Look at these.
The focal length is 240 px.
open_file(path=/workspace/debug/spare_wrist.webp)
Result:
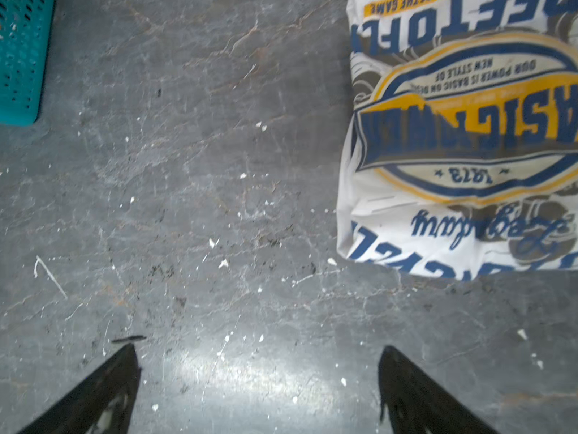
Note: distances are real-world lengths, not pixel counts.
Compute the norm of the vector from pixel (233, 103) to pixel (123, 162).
~0.142 m
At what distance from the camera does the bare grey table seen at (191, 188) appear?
~0.254 m
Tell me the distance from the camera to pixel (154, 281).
~0.254 m
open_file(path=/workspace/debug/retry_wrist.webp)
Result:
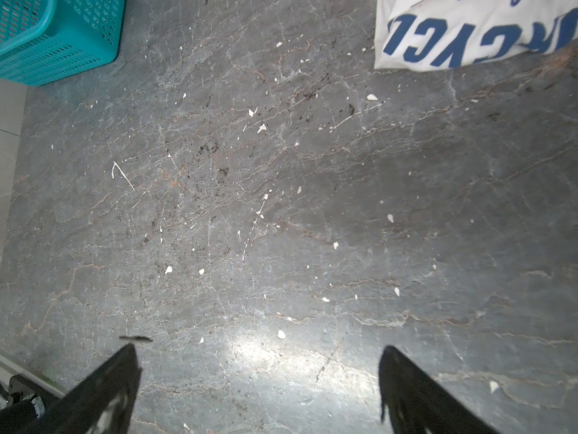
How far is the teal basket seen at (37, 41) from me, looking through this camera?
~0.291 m
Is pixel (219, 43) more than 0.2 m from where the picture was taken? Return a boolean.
true
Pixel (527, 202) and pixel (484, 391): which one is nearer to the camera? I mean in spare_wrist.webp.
pixel (527, 202)
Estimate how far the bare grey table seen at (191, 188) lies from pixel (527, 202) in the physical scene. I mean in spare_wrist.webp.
~0.276 m
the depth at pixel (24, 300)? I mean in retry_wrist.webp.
~0.388 m
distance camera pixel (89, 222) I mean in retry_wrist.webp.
~0.345 m
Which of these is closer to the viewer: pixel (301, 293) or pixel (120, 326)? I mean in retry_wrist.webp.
pixel (301, 293)
